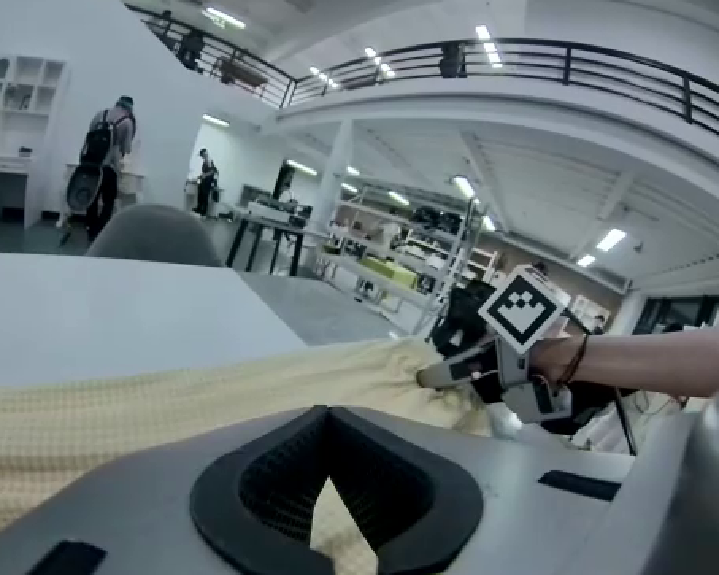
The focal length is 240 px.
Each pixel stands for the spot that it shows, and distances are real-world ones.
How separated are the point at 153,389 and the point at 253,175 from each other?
6801 millimetres

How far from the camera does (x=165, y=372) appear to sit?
16.6cm

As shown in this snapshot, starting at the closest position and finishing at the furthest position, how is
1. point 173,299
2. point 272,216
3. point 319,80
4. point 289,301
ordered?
point 173,299 < point 289,301 < point 272,216 < point 319,80

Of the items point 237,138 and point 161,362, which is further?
point 237,138

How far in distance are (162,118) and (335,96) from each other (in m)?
2.596

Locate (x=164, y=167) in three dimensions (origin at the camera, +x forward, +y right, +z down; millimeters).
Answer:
(2390, -2563, -1650)

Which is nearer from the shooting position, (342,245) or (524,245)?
(342,245)

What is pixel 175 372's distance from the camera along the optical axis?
0.171m

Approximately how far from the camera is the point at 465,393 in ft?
0.958

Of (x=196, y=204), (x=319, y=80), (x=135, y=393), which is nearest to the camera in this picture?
(x=135, y=393)

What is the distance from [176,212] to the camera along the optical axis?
0.542 meters

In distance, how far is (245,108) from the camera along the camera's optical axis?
13.281ft

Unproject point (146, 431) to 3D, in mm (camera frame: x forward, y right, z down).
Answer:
(114, -146, 104)

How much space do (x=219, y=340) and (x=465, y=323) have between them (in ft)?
7.687

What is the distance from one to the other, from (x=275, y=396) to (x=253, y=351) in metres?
0.067

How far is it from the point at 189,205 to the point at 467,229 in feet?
18.431

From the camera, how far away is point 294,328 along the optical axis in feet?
1.118

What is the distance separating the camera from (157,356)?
0.176 metres

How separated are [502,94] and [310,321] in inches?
112.17

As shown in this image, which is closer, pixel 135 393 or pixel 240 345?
pixel 135 393

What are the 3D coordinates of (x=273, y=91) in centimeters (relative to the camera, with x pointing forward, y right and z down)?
(439.6, -182.4, -456.4)

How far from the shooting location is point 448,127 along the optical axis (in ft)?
8.301

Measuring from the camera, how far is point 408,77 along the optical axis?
114.95 inches
